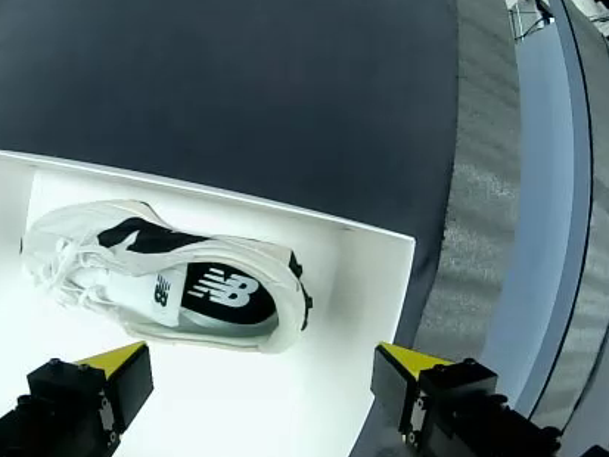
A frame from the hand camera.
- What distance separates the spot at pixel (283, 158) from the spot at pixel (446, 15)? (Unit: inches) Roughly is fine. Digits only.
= 13
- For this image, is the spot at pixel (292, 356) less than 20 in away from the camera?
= Yep
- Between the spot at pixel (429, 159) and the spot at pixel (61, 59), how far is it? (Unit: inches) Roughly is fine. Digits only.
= 19
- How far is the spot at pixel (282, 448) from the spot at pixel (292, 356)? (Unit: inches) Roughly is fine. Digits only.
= 5
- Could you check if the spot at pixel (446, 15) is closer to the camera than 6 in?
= Nope
